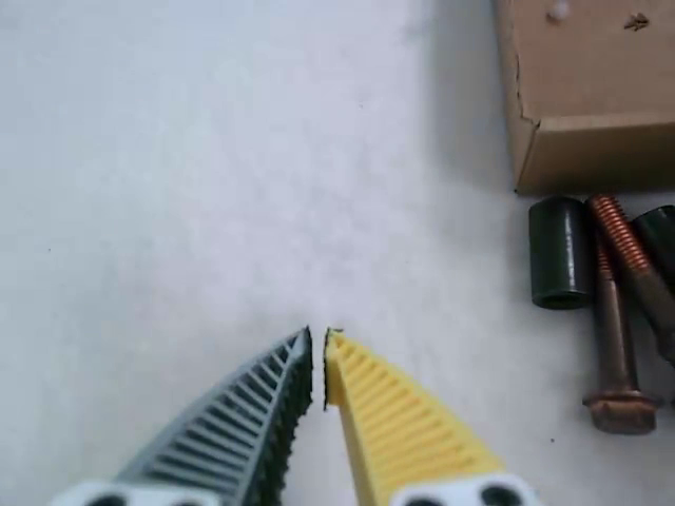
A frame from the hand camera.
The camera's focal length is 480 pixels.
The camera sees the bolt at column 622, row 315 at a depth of 16.3 cm.
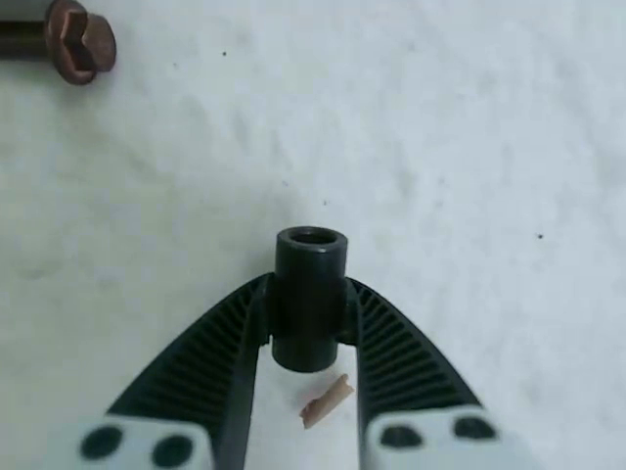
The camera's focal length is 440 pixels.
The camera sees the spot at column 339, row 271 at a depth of 11.6 cm.
